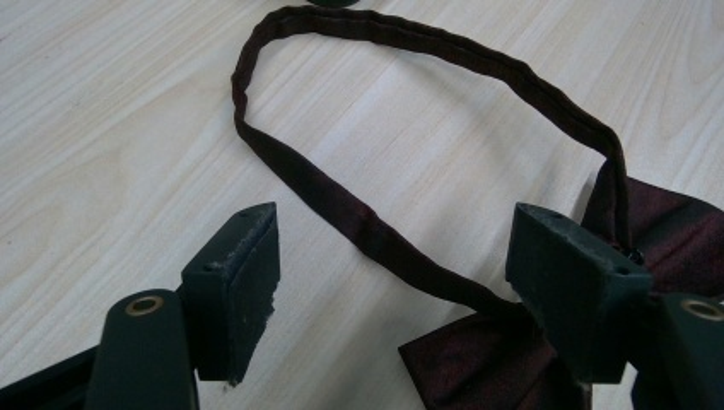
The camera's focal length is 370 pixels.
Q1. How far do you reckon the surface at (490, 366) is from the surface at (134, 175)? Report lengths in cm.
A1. It's about 15.1 centimetres.

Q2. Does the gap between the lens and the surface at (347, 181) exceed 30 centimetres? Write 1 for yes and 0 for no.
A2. 0

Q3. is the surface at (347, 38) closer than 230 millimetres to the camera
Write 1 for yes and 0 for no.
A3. 1

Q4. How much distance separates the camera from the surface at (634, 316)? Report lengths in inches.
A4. The depth is 2.6 inches.

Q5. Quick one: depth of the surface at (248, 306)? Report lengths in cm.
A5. Its depth is about 7.9 centimetres.

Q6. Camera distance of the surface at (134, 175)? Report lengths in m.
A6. That's 0.149 metres.

